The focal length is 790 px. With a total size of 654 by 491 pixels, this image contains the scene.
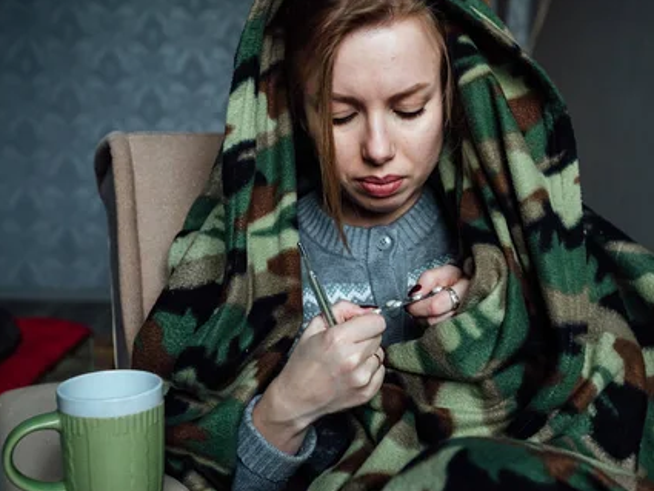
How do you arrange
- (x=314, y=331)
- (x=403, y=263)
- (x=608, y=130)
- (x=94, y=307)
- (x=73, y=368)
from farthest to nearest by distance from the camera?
(x=94, y=307) > (x=73, y=368) > (x=608, y=130) > (x=403, y=263) > (x=314, y=331)

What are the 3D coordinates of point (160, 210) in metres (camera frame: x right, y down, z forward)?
(-0.23, -0.05, 1.09)

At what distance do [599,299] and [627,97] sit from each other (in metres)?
1.28

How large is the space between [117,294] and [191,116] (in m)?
2.56

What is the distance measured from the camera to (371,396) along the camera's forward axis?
83cm

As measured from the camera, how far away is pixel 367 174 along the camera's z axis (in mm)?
927

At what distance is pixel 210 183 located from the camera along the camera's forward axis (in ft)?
3.45

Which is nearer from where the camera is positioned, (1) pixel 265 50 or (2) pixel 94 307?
(1) pixel 265 50

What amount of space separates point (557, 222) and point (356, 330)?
307 mm

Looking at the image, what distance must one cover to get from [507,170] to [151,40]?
113 inches

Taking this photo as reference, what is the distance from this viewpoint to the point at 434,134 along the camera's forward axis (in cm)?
92

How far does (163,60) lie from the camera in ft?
11.6

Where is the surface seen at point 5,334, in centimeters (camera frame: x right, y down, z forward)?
(-98, 27, 244)

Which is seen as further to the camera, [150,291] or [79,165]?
[79,165]

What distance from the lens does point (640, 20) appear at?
199 centimetres

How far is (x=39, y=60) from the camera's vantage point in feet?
11.5

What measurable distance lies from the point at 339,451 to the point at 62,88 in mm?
2970

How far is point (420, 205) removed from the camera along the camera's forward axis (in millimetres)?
1058

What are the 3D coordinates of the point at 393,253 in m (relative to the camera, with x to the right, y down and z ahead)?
(0.09, 0.01, 1.02)

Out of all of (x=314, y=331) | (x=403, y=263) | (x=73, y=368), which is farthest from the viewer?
(x=73, y=368)

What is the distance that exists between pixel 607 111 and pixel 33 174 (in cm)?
252

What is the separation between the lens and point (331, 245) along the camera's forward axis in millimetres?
1045

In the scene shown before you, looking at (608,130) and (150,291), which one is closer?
(150,291)
